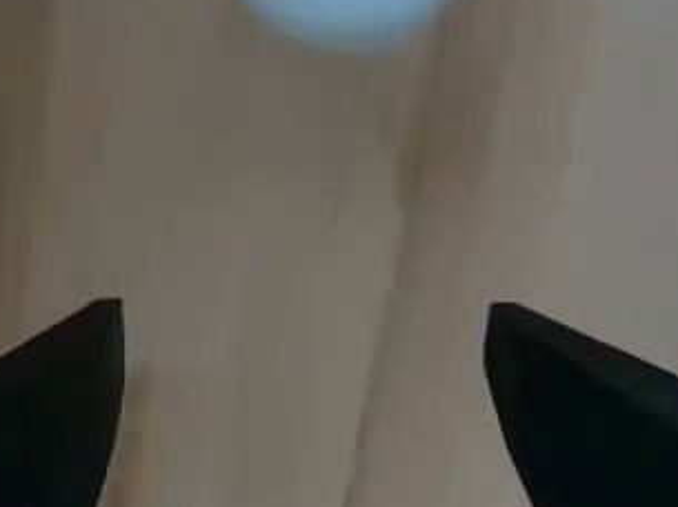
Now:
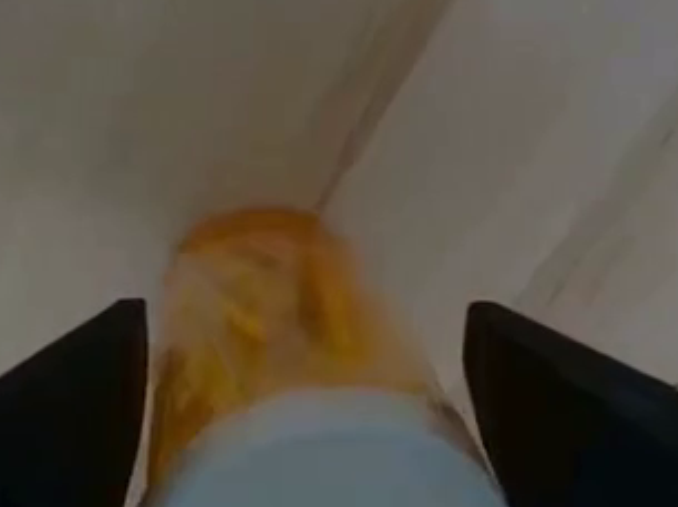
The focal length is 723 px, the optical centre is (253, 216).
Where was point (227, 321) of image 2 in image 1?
out of view
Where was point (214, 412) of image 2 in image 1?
out of view
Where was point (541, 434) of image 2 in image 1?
on the gripper
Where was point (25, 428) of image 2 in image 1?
on the gripper
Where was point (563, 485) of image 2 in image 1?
on the gripper
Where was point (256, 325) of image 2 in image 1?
out of view
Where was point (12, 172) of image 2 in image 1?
out of view
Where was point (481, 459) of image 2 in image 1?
on the gripper
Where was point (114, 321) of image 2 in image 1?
on the gripper
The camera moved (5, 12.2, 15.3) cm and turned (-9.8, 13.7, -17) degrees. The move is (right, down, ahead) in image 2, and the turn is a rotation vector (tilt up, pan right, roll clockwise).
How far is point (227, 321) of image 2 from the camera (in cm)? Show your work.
Same point in image 1: out of view, so can't triangulate
Depth by eye ≈ 9.8 cm
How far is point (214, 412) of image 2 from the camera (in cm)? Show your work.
Same point in image 1: out of view, so can't triangulate
Depth by eye ≈ 7.8 cm
